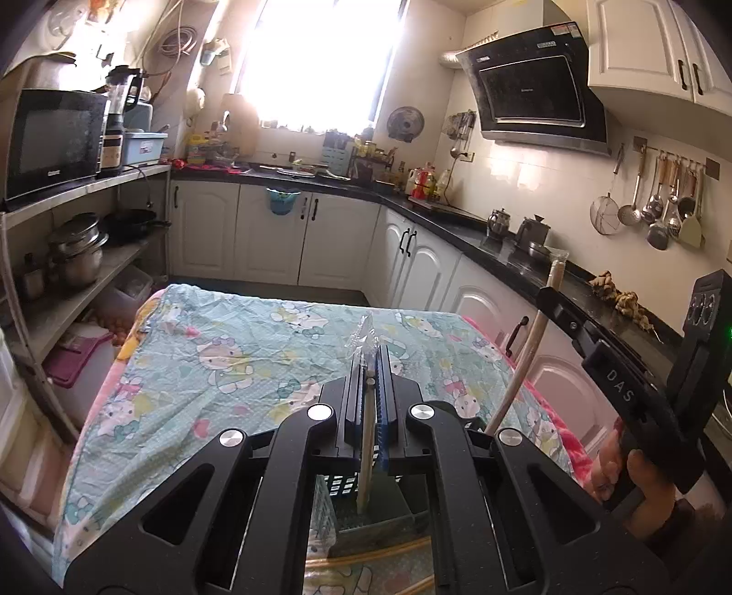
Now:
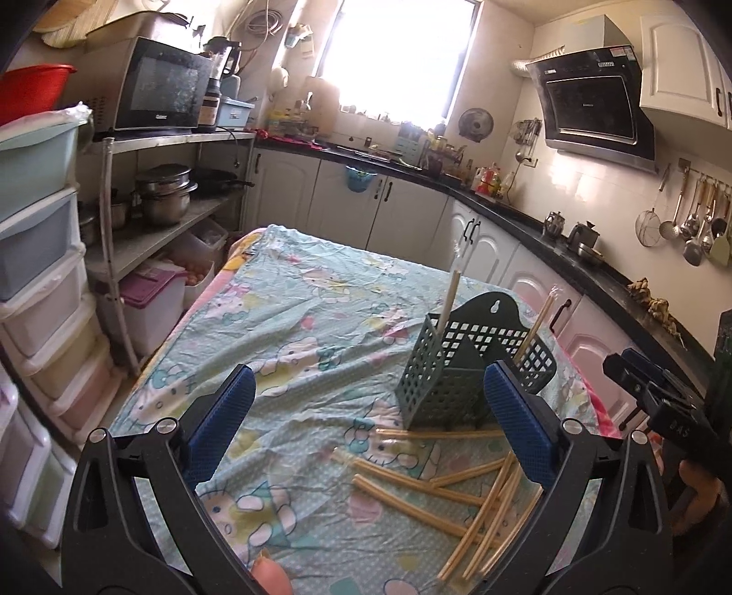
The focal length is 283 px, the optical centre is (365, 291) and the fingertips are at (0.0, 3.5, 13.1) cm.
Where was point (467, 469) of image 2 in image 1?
[407, 587]
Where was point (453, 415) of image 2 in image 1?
[381, 536]
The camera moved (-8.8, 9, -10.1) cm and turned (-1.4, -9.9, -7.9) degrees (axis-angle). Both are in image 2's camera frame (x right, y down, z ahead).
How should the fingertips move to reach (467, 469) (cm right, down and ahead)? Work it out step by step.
Match in image 1: (407, 587)
Lens distortion: too large to triangulate
Depth by eye: about 26.1 cm
Right of the camera: about 11.6 cm
Down from the camera: about 20.3 cm
Offset = (right, down, depth) - fingertips = (11.6, 20.3, 26.1) - (0.0, 3.5, 13.1) = (11.6, 16.8, 13.0) cm
Between the fingers? no
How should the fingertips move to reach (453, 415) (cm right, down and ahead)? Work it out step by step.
Match in image 1: (381, 536)
Lens distortion: too large to triangulate
Depth by eye: about 30.2 cm
Right of the camera: about 10.5 cm
Down from the camera: about 14.7 cm
Offset = (right, down, depth) - fingertips = (10.5, 14.7, 30.2) - (0.0, 3.5, 13.1) = (10.5, 11.2, 17.1) cm
Between the fingers? no
